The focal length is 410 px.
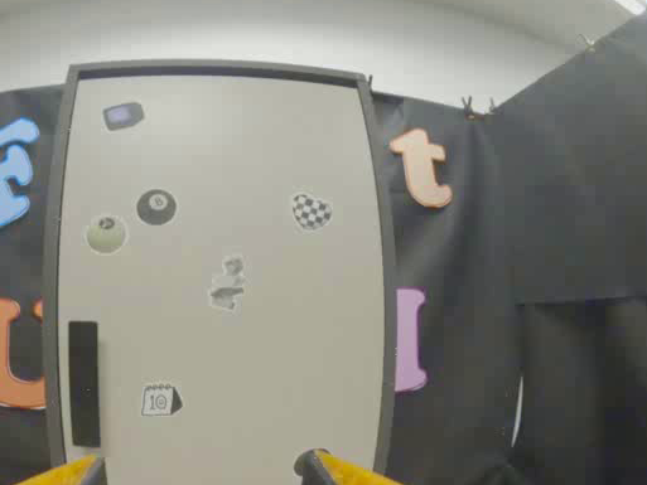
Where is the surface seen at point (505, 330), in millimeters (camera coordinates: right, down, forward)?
(636, 298, 1245)

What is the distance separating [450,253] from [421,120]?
1.884 ft

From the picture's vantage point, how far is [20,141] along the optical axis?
96.0cm

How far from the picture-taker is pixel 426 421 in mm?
1163

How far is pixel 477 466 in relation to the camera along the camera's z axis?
113.4 cm

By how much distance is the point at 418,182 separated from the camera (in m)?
1.361

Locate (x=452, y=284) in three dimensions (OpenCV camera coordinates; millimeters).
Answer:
(429, 137, 1283)

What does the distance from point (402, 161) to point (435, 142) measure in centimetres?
17.9

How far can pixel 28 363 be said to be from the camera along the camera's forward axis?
811mm

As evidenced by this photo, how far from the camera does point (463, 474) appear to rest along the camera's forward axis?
112.1 centimetres

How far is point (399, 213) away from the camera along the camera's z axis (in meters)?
1.335

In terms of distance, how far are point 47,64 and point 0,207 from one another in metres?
0.848

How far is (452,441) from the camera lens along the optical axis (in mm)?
1145

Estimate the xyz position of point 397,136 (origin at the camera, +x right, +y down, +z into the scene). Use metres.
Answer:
(0.287, -0.432, 1.400)

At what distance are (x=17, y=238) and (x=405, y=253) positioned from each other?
1.181 m

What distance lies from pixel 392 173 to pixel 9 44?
177.0cm

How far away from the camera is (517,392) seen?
1202 mm

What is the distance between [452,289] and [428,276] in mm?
96
